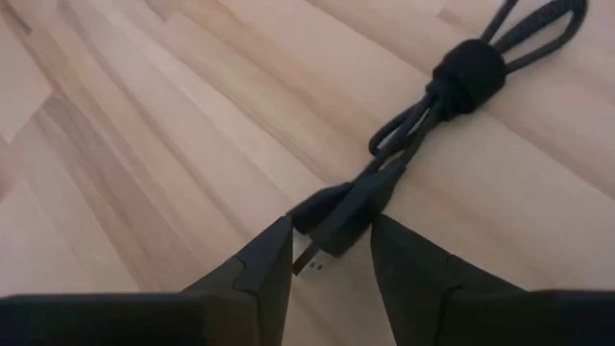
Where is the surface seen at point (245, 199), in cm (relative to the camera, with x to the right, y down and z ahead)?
(-2.5, 1.0, 13.1)

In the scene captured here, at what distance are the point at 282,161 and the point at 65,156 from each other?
0.398 ft

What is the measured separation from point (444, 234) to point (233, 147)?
0.091 meters

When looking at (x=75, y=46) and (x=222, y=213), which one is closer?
(x=222, y=213)

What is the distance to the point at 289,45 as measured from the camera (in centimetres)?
14.0

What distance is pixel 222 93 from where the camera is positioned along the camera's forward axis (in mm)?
145

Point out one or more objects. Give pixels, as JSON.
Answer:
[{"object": "bundled black cable", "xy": [413, 144]}]

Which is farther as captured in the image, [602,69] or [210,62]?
[210,62]

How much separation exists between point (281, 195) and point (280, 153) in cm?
1.8

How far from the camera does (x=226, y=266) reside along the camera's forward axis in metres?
0.068

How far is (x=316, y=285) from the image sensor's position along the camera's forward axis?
116 mm

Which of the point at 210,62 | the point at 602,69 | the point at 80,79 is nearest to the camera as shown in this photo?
the point at 602,69

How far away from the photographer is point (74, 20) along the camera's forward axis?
18.4 centimetres

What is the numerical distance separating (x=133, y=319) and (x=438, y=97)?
0.351 feet

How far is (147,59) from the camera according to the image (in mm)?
162

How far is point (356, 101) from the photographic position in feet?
0.415

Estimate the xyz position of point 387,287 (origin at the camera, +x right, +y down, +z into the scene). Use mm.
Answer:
(24, 33, 91)

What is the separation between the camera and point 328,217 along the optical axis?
4.23 inches
